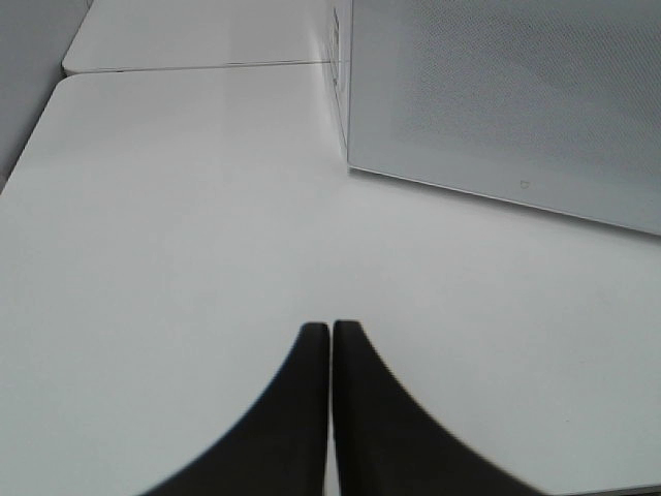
Along the viewing direction, how far away is the surface at (394, 386)? Roughly is fine.
Answer: 88 mm.
Find the distance between the surface at (214, 297) and the camera. Roughly is fine.
Answer: 438 mm.
In this picture, how far from the camera is the surface at (605, 335)? Roughly is fine.
Answer: 411 mm.
distance camera the surface at (308, 357)
Roughly is fine.
Answer: 98 mm.
Depth reading at the surface at (246, 467)? Roughly is fine.
Answer: 64 mm.
How far is the surface at (394, 386) to the surface at (493, 290)? Roughly is fine.
Answer: 377 mm.
How far from the camera would you say the surface at (390, 320) is? Roughly is fine.
Answer: 420 mm.
What's the range from the camera to the surface at (493, 290)? Roughly is fine.
Answer: 440 mm.
